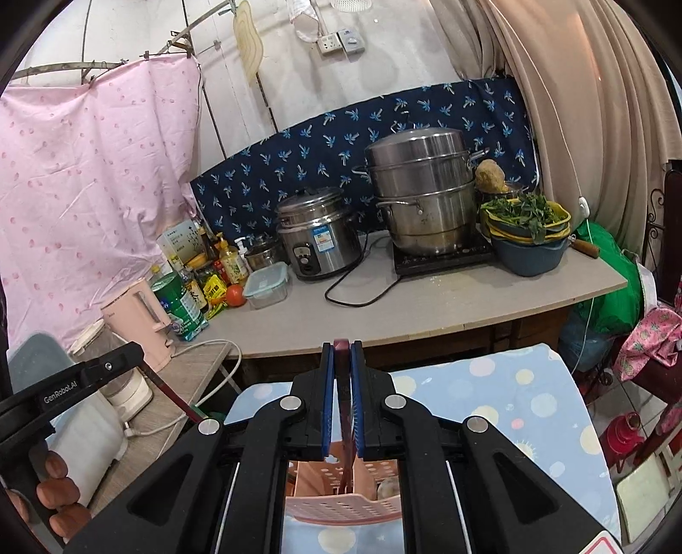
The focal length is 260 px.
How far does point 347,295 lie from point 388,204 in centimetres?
26.8

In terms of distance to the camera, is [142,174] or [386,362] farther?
[142,174]

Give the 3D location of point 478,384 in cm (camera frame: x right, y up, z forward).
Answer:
(23.2, -16.7, 38.7)

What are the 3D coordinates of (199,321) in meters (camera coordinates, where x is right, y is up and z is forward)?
(-0.479, -0.116, 0.784)

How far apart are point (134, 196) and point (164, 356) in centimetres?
63.5

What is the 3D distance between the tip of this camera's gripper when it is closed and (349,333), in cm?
45.7

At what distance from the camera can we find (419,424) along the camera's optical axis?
0.07 meters

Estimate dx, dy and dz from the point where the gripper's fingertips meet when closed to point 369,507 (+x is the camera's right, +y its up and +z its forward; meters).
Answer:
(0.027, -0.194, 0.074)

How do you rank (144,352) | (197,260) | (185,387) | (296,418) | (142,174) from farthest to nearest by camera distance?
(197,260) → (142,174) → (144,352) → (185,387) → (296,418)

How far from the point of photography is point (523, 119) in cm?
64.3

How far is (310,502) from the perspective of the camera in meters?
0.19

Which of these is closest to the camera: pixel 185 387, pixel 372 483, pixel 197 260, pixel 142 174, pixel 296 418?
pixel 296 418

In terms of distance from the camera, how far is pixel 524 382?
0.35 m

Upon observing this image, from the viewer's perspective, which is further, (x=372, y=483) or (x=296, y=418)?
(x=372, y=483)

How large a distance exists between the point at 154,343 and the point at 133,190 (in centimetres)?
61.3

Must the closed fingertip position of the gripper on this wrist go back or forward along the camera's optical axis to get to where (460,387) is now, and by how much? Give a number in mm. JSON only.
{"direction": "forward", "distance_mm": 266}

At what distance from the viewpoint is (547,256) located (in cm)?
48.1

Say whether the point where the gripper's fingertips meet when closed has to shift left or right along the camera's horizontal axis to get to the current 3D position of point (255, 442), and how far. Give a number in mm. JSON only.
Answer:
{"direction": "left", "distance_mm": 24}

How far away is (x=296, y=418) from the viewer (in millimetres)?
73

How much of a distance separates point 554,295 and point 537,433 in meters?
0.33

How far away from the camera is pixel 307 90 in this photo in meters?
0.87

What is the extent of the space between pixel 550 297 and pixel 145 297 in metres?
1.00

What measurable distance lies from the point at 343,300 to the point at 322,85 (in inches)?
34.69

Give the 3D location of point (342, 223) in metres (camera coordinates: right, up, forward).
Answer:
(-0.001, 0.193, 0.794)

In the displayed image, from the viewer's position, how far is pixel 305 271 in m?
0.82

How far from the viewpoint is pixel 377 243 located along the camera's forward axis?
39.87 inches

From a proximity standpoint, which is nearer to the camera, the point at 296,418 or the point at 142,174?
the point at 296,418
